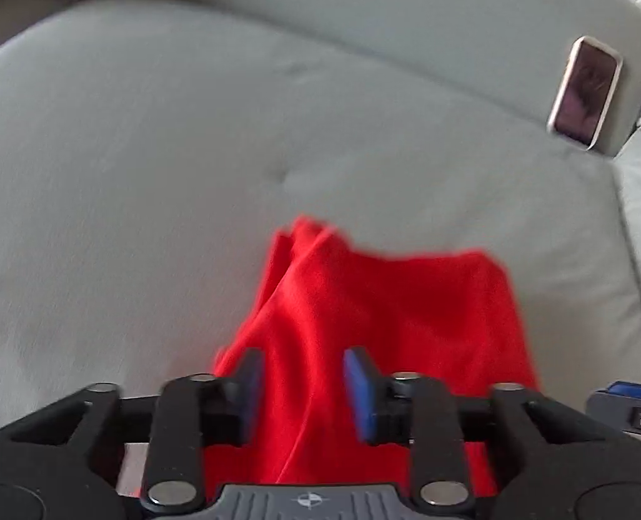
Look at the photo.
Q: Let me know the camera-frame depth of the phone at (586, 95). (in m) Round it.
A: About 0.57 m.
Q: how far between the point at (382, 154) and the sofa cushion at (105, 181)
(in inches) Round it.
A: About 10 in.
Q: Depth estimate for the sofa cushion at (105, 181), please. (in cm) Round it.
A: About 32 cm.
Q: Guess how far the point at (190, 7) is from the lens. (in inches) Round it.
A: About 22 in.
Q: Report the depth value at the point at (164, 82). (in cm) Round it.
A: About 42 cm.
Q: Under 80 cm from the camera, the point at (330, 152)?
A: Yes.
